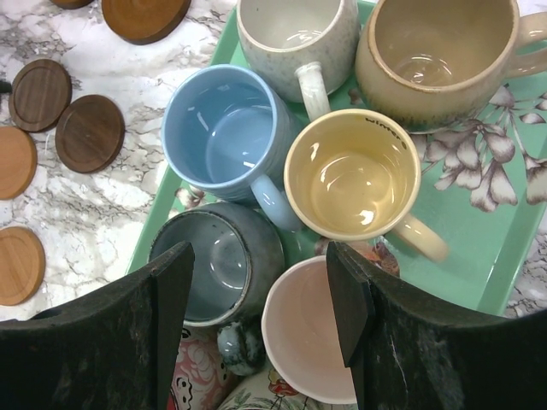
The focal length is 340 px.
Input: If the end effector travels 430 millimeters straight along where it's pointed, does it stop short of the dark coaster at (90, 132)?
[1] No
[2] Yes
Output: [1] No
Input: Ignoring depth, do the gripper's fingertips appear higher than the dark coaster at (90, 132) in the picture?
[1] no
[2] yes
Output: [1] no
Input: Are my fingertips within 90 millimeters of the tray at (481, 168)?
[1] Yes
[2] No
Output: [2] No
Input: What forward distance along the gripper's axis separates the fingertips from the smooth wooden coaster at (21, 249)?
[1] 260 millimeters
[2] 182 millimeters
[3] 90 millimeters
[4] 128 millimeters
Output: [4] 128 millimeters
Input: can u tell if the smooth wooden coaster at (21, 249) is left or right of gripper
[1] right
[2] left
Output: [2] left
